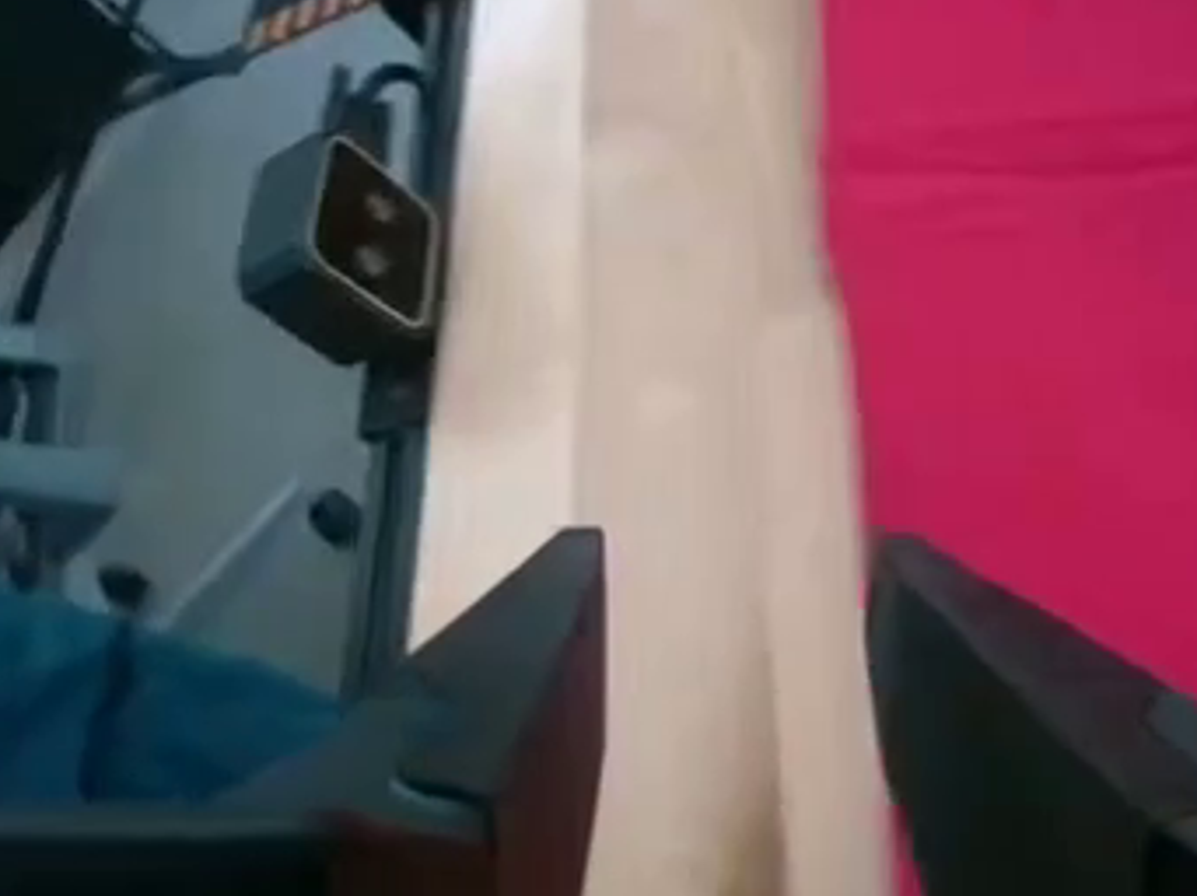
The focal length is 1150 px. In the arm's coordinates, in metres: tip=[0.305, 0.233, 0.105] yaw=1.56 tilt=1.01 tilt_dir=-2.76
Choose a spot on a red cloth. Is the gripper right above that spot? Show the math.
Red cloth: pixel (1125, 267)
Going straight down, the gripper lands at: (1044, 782)
Offset right in the picture ~ 0.033 m
Offset up in the picture ~ 0.095 m
Picture right, in the arm's axes = (cos(yaw), sin(yaw)) = (cos(1.56), sin(1.56)) = (0.011, 1.000)
Picture up, in the arm's axes = (-sin(yaw), cos(yaw)) = (-1.000, 0.011)
Move = offset right * picture right + offset up * picture up = 0.033 * (0.011, 1.000) + 0.095 * (-1.000, 0.011) = (-0.095, 0.034) m
Target = tip + move = (0.305, 0.233) + (-0.095, 0.034) = (0.210, 0.267) m
Distance to move = sqrt((-0.095)**2 + 0.034**2) = 0.101 m
Lined up (within 0.02 m)? 0.101 >= 0.02, so no
